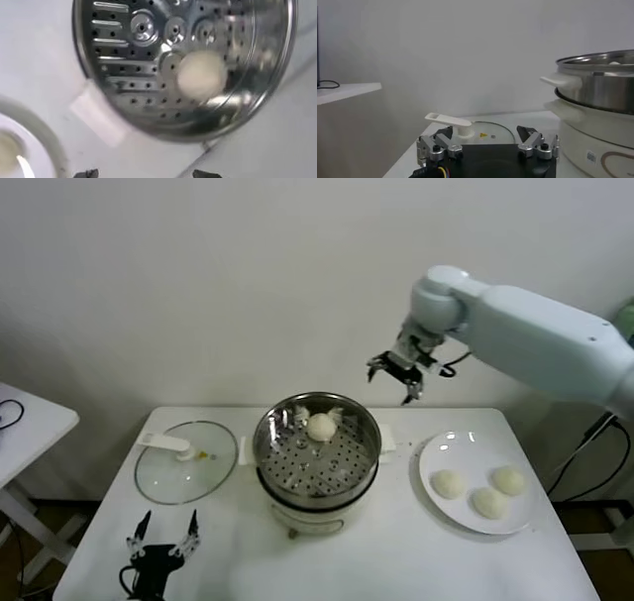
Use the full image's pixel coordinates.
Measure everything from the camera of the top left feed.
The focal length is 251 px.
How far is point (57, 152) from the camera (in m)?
0.495
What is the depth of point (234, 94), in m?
0.390
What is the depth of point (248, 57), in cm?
40.6
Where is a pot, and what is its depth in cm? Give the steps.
Pixel: (118, 19)
Opposite edges: (79, 58), (289, 58)
Size in pixels = 289 - 79 = 210 px
Actual size ≈ 28.5 cm
Depth = focal length · actual size / size in pixels = 251 · 28.5 / 210 = 34.1 cm
